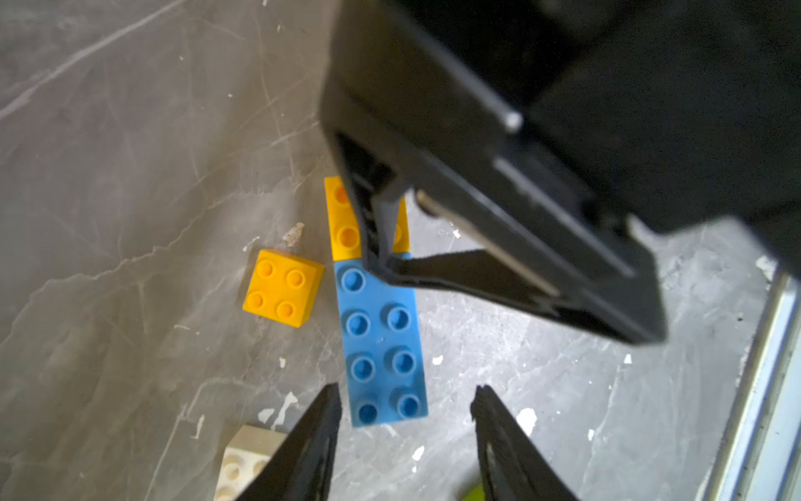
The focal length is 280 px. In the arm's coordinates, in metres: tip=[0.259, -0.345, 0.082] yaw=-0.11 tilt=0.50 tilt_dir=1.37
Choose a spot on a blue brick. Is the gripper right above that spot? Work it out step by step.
Blue brick: at (382, 347)
Going straight down, the gripper lands at: (395, 336)
Gap right in the image ≈ -0.007 m
Gap up in the image ≈ 0.013 m, ignoring height (the point only appears below the landing spot because of the viewpoint)
Image right, in the arm's axes = (cos(yaw), sin(yaw)) = (cos(-0.11), sin(-0.11)) = (0.994, -0.110)
Image up, in the arm's axes = (-sin(yaw), cos(yaw)) = (0.110, 0.994)
Move = gap right × image right + gap up × image up = -0.007 × (0.994, -0.110) + 0.013 × (0.110, 0.994) = (-0.006, 0.014) m
Goal = tip + move = (0.259, -0.345) + (-0.006, 0.014) = (0.253, -0.331) m
Distance to move = √((-0.006)² + 0.014²) = 0.015 m
Lined up (within 0.02 m)? 0.015 < 0.02, so yes
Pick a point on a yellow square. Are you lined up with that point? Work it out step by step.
Yellow square: at (285, 282)
Going straight down, the gripper lands at: (395, 336)
Gap right in the image ≈ -0.059 m
Gap up in the image ≈ 0.033 m
Image right, in the arm's axes = (cos(yaw), sin(yaw)) = (cos(-0.11), sin(-0.11)) = (0.994, -0.110)
Image up, in the arm's axes = (-sin(yaw), cos(yaw)) = (0.110, 0.994)
Move = gap right × image right + gap up × image up = -0.059 × (0.994, -0.110) + 0.033 × (0.110, 0.994) = (-0.055, 0.039) m
Goal = tip + move = (0.259, -0.345) + (-0.055, 0.039) = (0.204, -0.306) m
Distance to move = √((-0.055)² + 0.039²) = 0.067 m
Lined up (within 0.02 m)? 0.067 ≥ 0.02, so no
